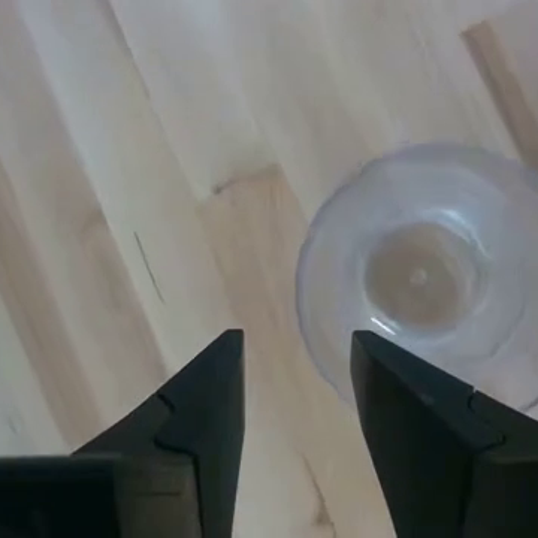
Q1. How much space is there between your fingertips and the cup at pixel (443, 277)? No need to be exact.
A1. 11 centimeters

